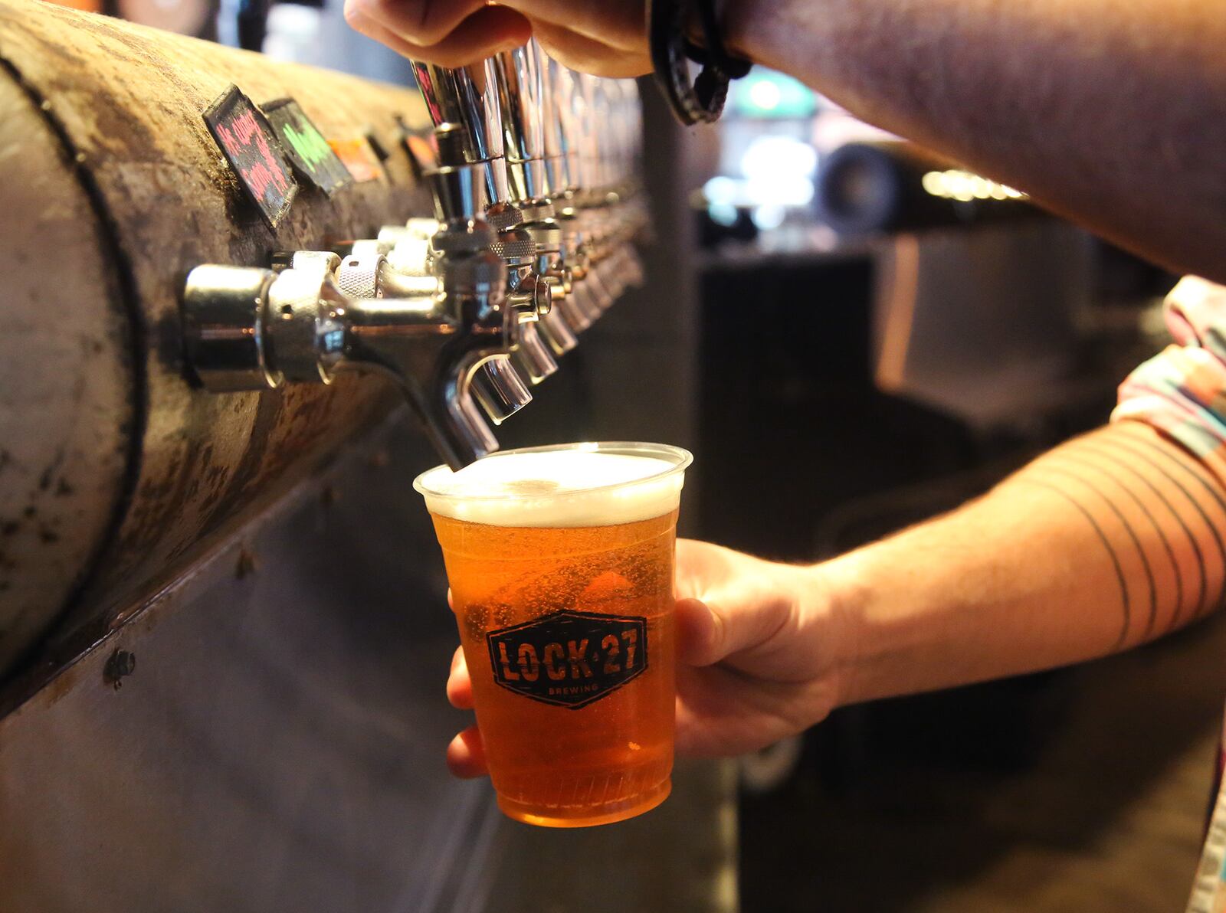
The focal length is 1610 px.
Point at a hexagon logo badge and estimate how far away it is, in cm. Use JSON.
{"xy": [569, 656], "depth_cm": 54.2}
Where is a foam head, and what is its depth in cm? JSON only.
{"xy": [561, 485], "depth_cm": 54.7}
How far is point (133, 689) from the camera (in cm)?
52.4
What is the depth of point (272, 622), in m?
0.632
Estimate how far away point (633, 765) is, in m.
0.568
